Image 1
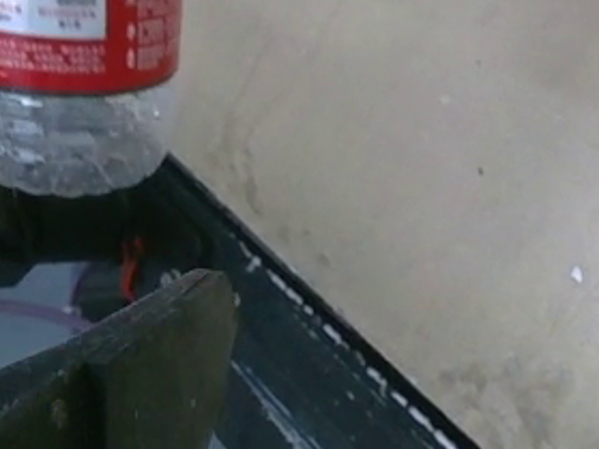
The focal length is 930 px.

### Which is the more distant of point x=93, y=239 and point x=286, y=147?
point x=93, y=239

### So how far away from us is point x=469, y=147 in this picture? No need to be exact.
41 cm

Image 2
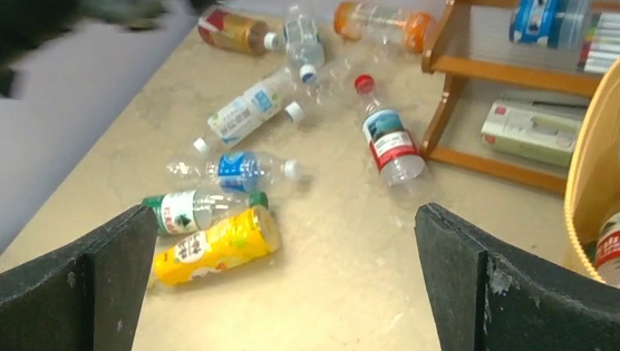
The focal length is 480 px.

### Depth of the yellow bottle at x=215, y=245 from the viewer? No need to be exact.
65 cm

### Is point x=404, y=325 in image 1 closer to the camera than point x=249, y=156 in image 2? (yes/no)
yes

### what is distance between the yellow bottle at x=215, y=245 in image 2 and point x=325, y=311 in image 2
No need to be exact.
17 cm

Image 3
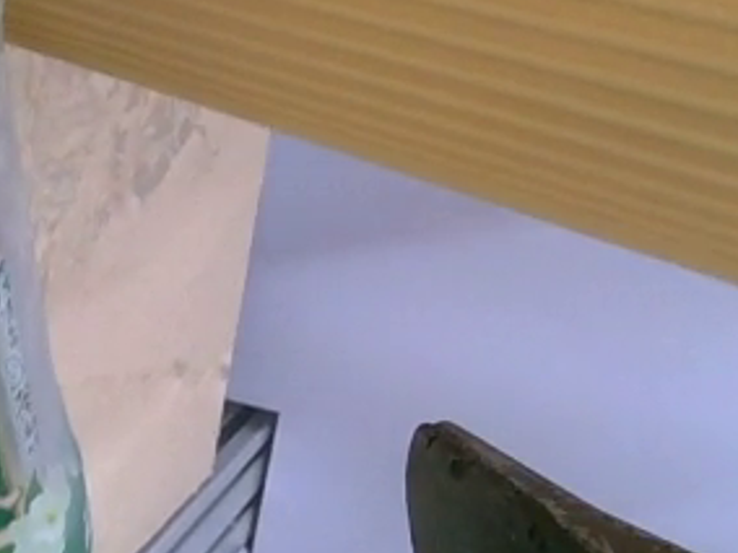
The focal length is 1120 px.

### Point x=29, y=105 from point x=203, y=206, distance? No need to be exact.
14 cm

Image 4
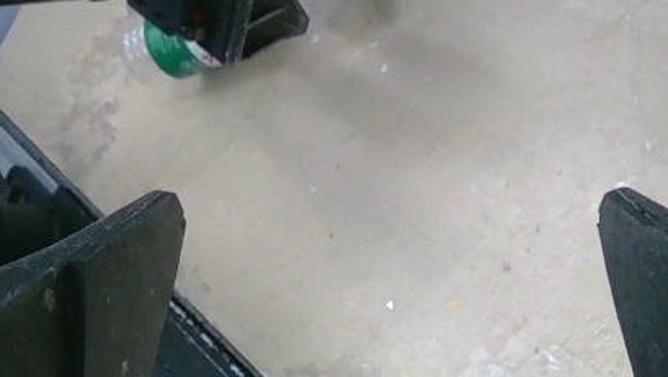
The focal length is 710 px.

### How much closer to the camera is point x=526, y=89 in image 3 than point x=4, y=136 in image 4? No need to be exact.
61 cm

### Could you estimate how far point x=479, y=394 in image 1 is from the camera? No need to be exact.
41 cm

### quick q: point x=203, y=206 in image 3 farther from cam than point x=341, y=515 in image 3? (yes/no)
no

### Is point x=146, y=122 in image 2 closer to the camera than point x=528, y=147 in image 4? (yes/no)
no

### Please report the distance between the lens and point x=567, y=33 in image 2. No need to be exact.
52 cm

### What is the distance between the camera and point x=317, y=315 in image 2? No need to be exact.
62 cm

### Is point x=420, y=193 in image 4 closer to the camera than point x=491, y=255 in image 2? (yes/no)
no

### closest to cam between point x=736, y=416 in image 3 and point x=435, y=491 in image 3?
point x=435, y=491 in image 3

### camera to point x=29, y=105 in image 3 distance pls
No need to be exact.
27 cm

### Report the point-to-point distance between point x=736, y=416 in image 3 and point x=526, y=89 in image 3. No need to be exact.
38 cm

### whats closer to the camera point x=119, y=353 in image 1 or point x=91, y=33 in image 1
point x=119, y=353 in image 1

